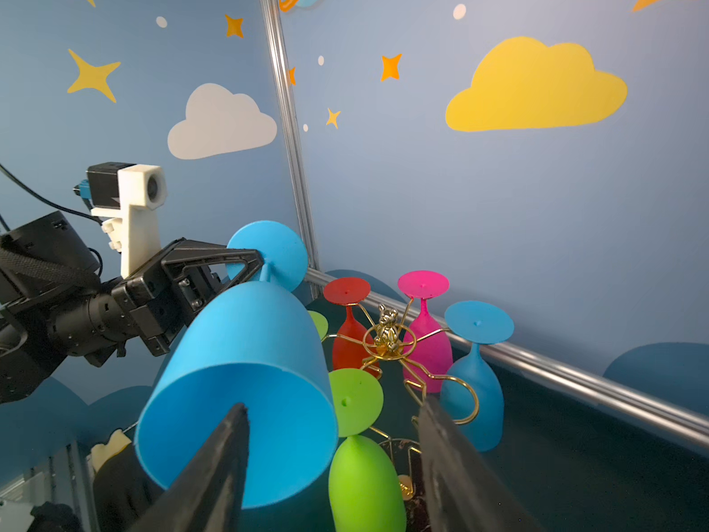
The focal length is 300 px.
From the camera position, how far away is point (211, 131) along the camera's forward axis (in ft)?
2.384

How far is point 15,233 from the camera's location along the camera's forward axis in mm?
213

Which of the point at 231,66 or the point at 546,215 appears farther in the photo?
the point at 231,66

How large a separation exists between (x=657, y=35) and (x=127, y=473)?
103.6 cm

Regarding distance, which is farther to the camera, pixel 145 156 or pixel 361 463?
pixel 145 156

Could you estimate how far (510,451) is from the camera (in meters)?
0.578

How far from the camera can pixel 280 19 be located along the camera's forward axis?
0.756m

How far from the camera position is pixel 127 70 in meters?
0.570

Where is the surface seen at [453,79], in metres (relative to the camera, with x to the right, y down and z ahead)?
(0.183, -0.329, 0.563)

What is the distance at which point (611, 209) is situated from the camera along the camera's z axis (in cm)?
50.8

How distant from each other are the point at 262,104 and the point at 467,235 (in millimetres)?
639

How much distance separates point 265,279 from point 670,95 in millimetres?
559

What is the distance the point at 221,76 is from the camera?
2.336 feet

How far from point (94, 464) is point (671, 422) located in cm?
100.9

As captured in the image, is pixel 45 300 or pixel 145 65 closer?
pixel 45 300

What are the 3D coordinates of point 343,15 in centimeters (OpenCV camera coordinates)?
(-2.6, -52.8, 64.3)

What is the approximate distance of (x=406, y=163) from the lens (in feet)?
2.272

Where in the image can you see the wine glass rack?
(388,331)
